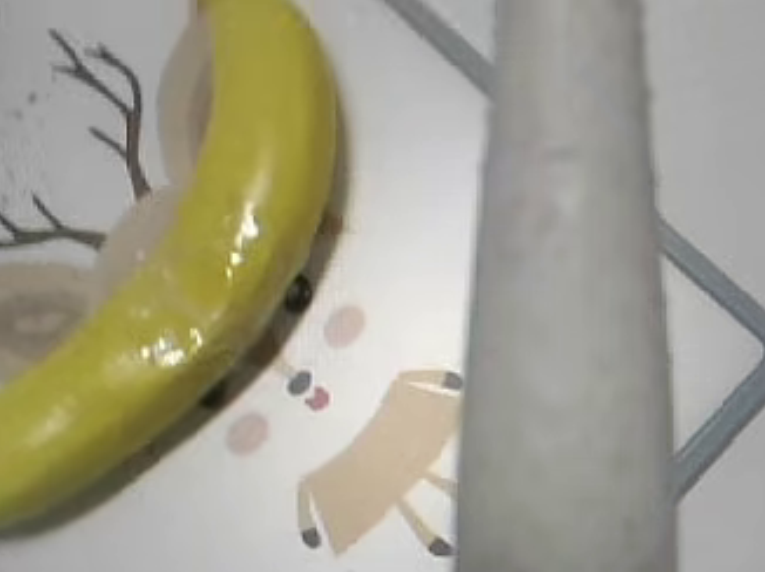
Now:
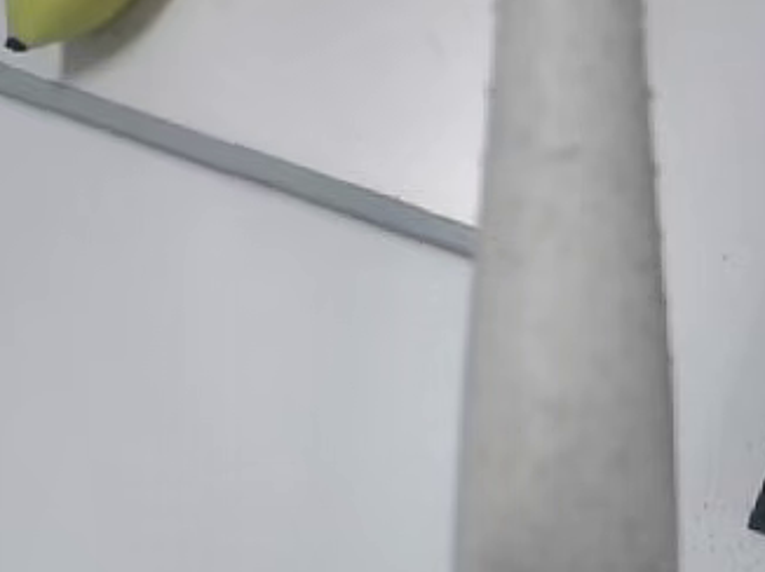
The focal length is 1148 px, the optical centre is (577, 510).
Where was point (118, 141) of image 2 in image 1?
out of view
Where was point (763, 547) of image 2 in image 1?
out of view
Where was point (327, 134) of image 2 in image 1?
out of view
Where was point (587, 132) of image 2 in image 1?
moved
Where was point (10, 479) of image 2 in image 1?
out of view
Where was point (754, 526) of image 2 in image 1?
out of view
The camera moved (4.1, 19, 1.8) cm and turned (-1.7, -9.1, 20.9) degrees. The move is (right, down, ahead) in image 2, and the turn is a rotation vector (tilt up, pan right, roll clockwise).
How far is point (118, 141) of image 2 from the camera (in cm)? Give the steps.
In image 1: out of view, so can't triangulate
Depth ≈ 36.3 cm
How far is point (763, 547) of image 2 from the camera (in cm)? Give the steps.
In image 1: out of view, so can't triangulate
Depth ≈ 32.8 cm
